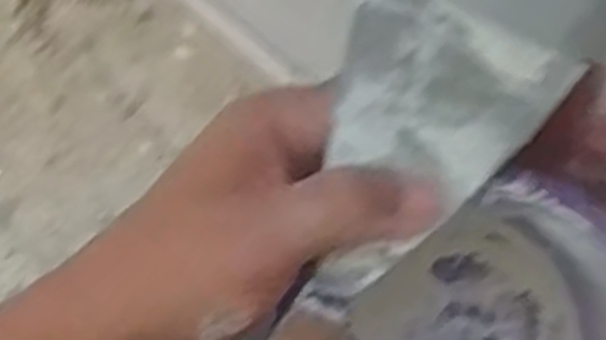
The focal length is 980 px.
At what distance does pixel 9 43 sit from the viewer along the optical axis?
0.938 m

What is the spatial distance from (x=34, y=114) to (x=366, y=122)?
66.3cm

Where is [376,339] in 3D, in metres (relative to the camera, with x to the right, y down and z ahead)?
(0.028, 0.063, 0.361)

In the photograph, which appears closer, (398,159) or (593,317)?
(398,159)

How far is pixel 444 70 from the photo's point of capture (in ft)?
0.991

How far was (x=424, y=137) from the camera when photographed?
0.300m

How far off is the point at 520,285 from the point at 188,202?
133 mm

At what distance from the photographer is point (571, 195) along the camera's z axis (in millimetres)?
302

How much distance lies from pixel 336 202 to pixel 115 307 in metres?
0.080

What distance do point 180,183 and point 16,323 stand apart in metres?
0.071

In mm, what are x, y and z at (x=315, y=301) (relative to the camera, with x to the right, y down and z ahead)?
(4, 40, 294)

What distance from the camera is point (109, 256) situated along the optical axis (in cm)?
31.1

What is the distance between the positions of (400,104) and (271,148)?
1.67 inches

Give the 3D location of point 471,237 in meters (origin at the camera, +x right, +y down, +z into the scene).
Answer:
(0.062, 0.025, 0.355)

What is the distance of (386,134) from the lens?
30.4 centimetres

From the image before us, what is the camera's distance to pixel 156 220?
305 mm

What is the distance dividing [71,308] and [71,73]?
0.640 meters

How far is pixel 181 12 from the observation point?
91.9 cm

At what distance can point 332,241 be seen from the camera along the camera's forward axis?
0.281 m
